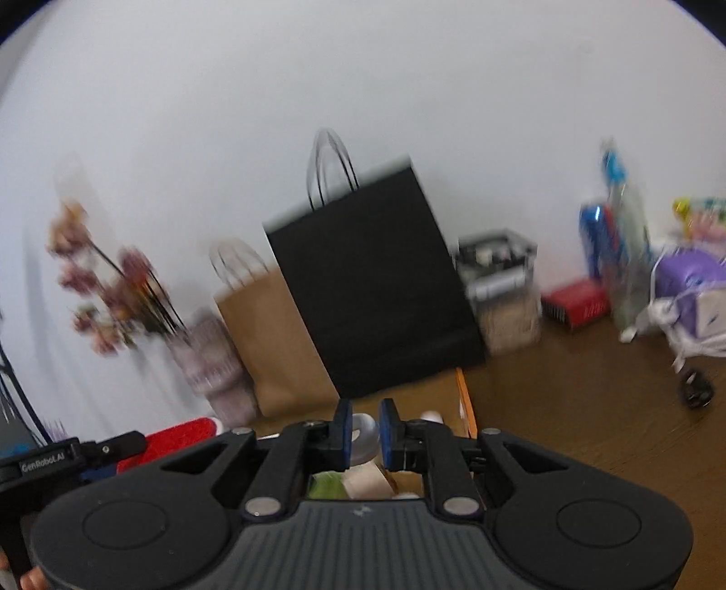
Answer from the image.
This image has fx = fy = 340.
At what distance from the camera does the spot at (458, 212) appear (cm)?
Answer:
53.2 centimetres
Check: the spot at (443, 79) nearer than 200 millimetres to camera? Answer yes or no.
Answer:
no
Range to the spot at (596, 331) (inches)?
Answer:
16.9 inches
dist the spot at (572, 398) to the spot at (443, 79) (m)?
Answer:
0.521 metres
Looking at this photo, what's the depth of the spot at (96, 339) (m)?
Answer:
0.532 metres
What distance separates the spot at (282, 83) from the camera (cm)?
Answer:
48.6 centimetres
